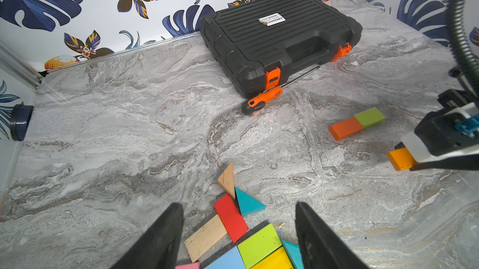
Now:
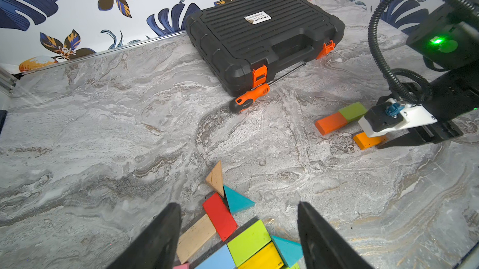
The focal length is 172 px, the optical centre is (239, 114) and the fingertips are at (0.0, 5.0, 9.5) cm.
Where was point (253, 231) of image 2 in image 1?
[264, 234]
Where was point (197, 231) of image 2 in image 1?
[208, 231]
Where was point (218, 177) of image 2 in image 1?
[229, 178]
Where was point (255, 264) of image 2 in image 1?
[265, 268]
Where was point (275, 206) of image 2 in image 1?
[286, 211]
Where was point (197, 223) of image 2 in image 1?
[208, 223]
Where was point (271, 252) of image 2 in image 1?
[282, 257]
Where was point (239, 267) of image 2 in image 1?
out of view
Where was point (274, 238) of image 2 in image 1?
[284, 243]
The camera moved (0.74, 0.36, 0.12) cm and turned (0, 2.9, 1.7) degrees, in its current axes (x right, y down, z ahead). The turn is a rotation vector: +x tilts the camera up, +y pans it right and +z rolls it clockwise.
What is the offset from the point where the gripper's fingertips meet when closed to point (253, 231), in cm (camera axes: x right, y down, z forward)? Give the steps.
Match in image 1: (264, 234)
Lens distortion: small
With the camera's turn undone = (264, 234) rotated by (0, -2.9, -1.7) degrees = (259, 233)
Parallax in x = 259 - 253 = 6 px, too small to triangulate
Depth ≈ 26.1 cm
Right of the camera ≈ 2.2 cm
Down from the camera ≈ 16.6 cm
Offset = (right, down, depth) - fingertips = (2.2, 16.6, 26.1) - (0.0, 5.0, 9.5) = (2.2, 11.6, 16.6) cm
Between the fingers? no
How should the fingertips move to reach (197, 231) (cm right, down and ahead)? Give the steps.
Match in image 1: (208, 231)
Lens distortion: small
With the camera's turn undone = (208, 231) rotated by (0, -2.9, -1.7) degrees = (202, 233)
Parallax in x = 202 - 197 = 5 px, too small to triangulate
Depth ≈ 26.1 cm
Right of the camera ≈ -6.3 cm
Down from the camera ≈ 16.6 cm
Offset = (right, down, depth) - fingertips = (-6.3, 16.6, 26.1) - (0.0, 5.0, 9.5) = (-6.3, 11.6, 16.6) cm
Between the fingers? no
